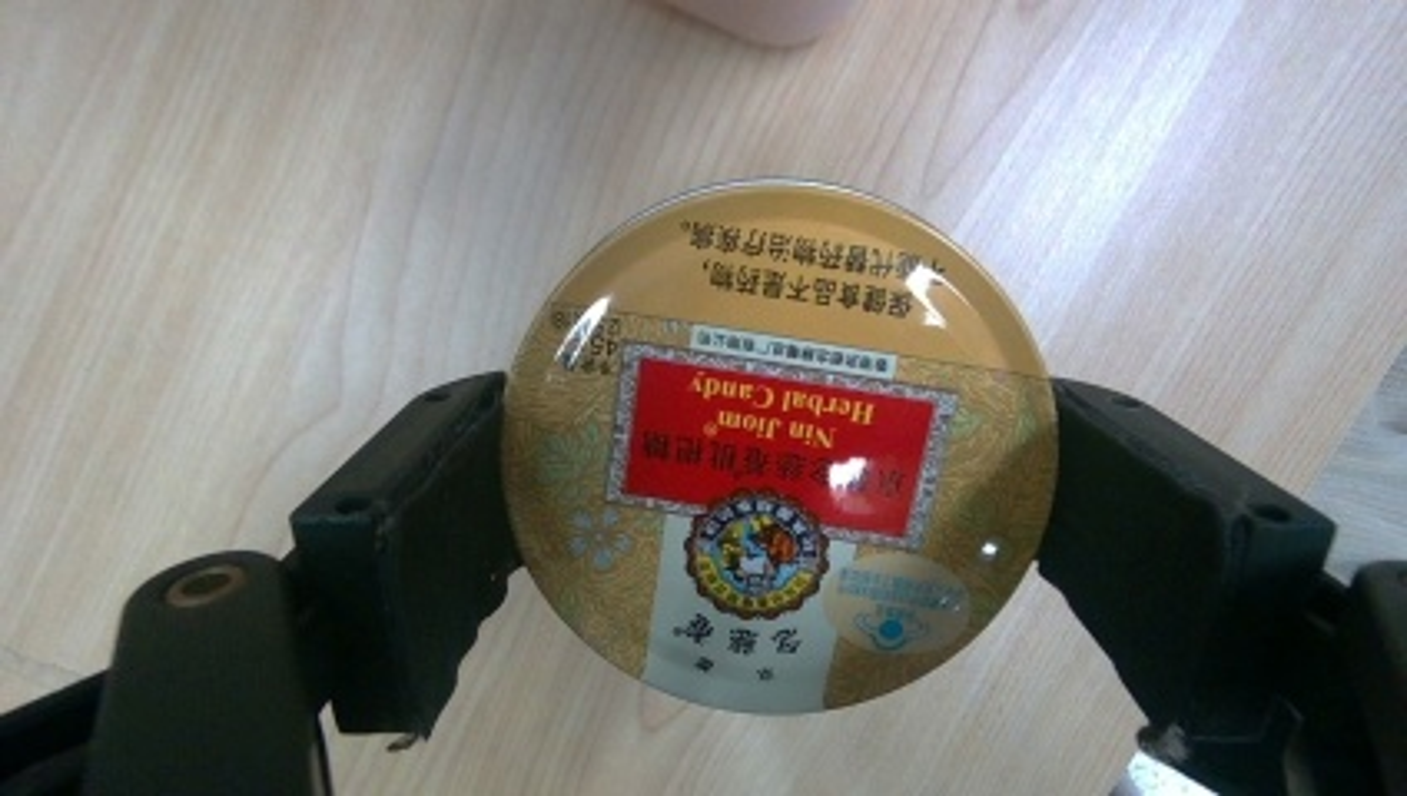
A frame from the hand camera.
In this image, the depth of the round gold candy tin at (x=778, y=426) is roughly 8.5 cm.
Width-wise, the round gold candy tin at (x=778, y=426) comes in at 6.7 cm.
